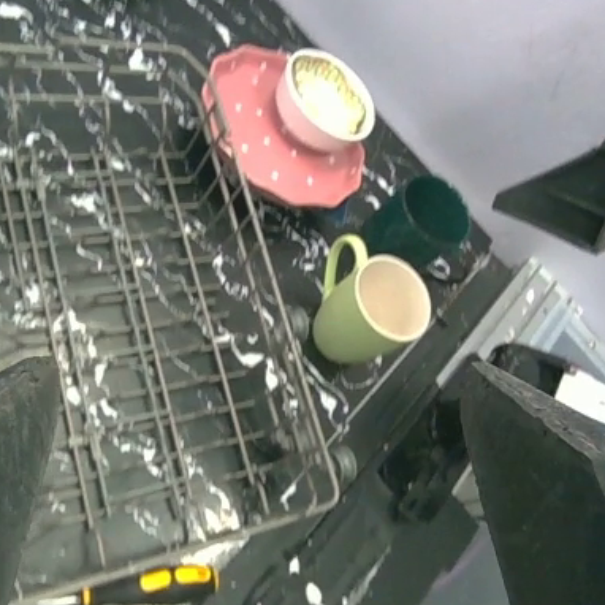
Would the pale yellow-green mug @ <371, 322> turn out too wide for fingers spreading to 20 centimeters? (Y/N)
N.

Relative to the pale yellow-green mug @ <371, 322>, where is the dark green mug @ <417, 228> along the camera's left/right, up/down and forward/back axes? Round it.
Right: 6 centimeters; up: 9 centimeters; forward: 11 centimeters.

